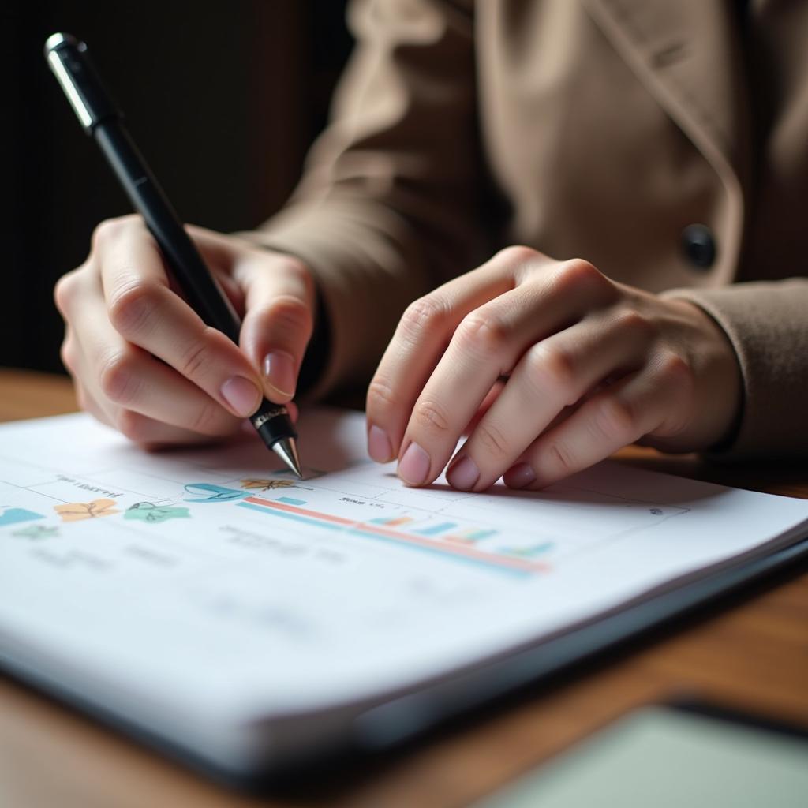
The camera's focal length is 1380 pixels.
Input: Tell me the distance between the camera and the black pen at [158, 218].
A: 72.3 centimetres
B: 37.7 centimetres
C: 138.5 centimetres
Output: B
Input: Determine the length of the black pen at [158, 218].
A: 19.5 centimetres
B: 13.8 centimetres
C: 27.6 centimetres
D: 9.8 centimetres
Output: B
